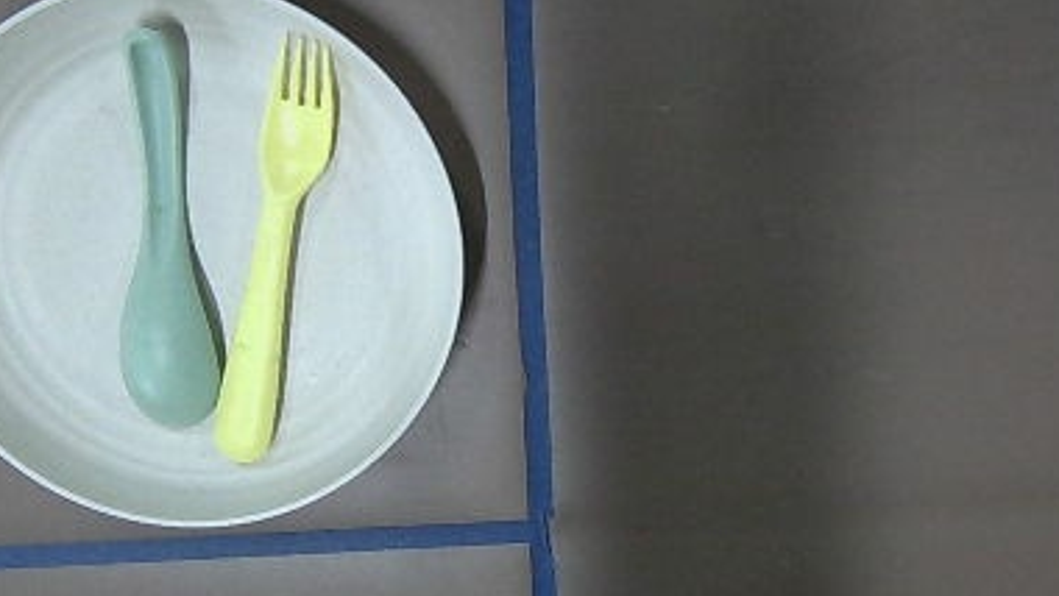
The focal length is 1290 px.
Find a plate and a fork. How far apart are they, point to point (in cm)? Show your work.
Plate: at (20, 174), depth ≈ 46.5 cm
Fork: at (299, 104), depth ≈ 45.5 cm
Gap across the image ≈ 10.5 cm
Depth gap = 46.5 - 45.5 = 1.0 cm
Straight-line distance = sqrt(gap across the image^2 + depth gap^2) = sqrt(10.5^2 + 1.0^2) = 10.5 cm
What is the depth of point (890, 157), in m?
0.472
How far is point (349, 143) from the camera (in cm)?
46.4
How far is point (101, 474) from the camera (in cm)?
49.5
